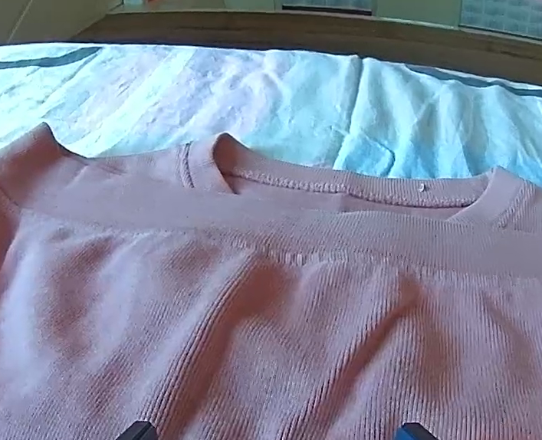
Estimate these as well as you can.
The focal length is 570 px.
Q: Find the distance between point column 242, row 1 and point column 386, row 25. Use cm. No need to be exact. Format: JSON
A: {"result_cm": 84}
Q: What's the depth to point column 71, row 235? Use cm. No need to be exact. Format: JSON
A: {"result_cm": 28}
Q: Straight-line distance, point column 145, row 382 to point column 394, row 48? Use cm. No need to be exact. Format: JSON
A: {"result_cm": 160}
Q: Is the gap between the camera and point column 57, row 70 smaller than 92cm? Format: JSON
A: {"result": true}
Q: What depth would a depth sensor at the camera report for point column 386, row 25? Use cm. No need to be exact. Format: JSON
A: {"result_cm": 185}
Q: Which of these two is further from the camera: point column 365, row 303, point column 145, row 382? Format: JSON
A: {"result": "point column 365, row 303"}
